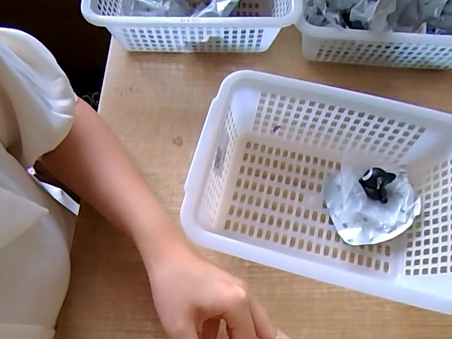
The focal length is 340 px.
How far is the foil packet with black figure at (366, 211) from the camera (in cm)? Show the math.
Edge pixels: (323, 202), (421, 202)
Actual span: about 10.9 cm
Apparent span = 421 - 323 = 98 px
Depth = focal length * actual span / apparent span = 340 * 10.9 / 98 = 37.8 cm
